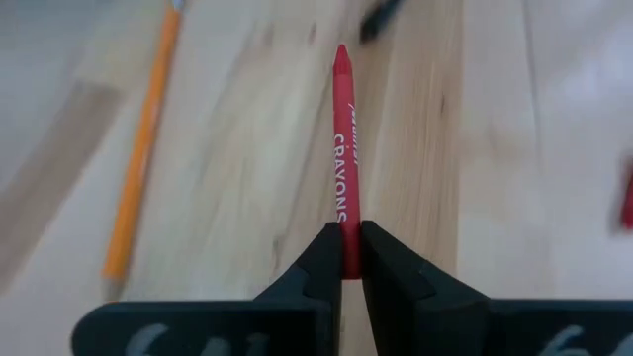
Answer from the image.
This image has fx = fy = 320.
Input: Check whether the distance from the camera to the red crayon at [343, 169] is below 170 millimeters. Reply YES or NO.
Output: YES
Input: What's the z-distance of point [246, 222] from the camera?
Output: about 141 millimeters
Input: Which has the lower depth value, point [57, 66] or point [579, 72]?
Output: point [57, 66]
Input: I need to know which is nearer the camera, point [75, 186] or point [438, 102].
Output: point [75, 186]
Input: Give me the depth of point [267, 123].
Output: about 165 millimeters
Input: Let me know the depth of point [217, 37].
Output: about 189 millimeters
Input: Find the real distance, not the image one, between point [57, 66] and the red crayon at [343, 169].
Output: about 170 millimeters
